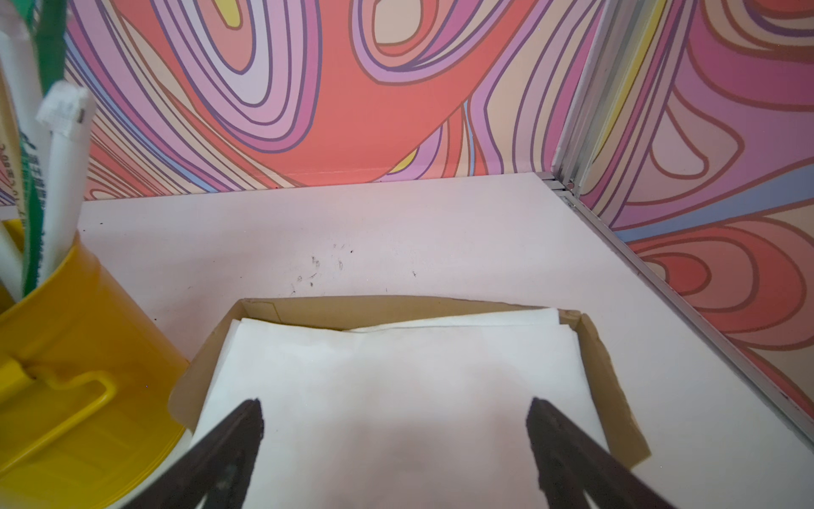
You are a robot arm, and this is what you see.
- how far is the white napkins at (397, 365) away from the gripper tips
In cm, please. Digits only.
= 6.6
